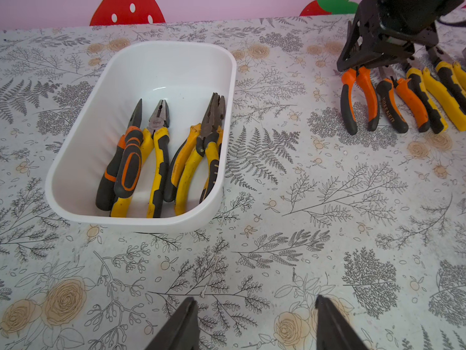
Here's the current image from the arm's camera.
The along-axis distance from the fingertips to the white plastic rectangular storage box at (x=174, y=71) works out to 28.3 cm.
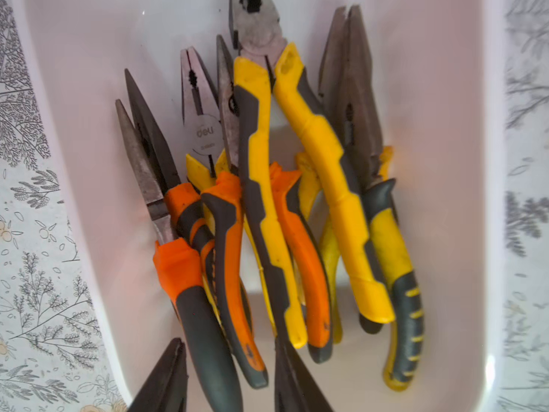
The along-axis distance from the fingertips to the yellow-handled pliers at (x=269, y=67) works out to 6.9 cm.
